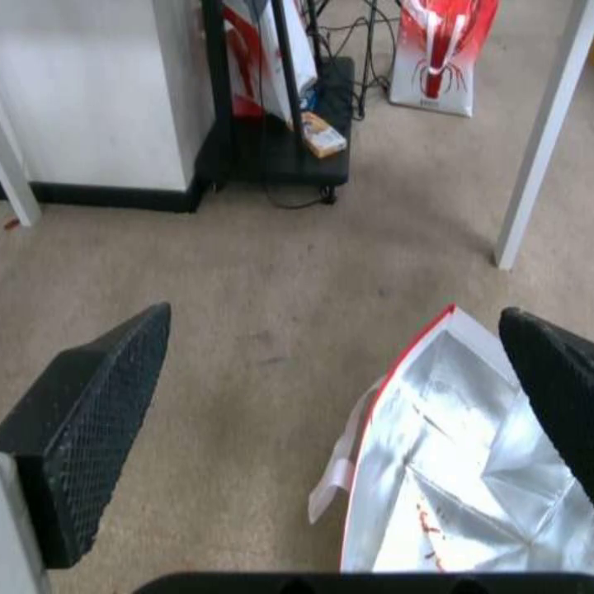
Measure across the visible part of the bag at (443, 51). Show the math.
Physical span ≈ 26.0 cm
Edge pixels: (398, 43), (476, 57)
Span in the image = √((476 − 398)² + (57 − 43)²) = 79 px
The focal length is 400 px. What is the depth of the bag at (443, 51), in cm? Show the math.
Distance = focal length × physical span / span in the image = 400 × 26.0 / 79 = 131.6 cm
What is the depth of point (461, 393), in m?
0.492
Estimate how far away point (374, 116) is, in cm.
142.1
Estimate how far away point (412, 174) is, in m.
1.197
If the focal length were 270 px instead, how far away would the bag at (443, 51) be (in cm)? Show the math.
Distance = focal length × physical span / span in the image = 270 × 26.0 / 79 = 88.9 cm
